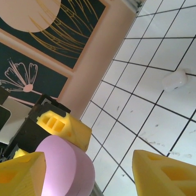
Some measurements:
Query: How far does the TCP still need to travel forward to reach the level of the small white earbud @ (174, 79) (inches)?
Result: The small white earbud @ (174, 79): 12.3 inches.
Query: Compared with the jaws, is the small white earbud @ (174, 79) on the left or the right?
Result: The small white earbud @ (174, 79)? right.
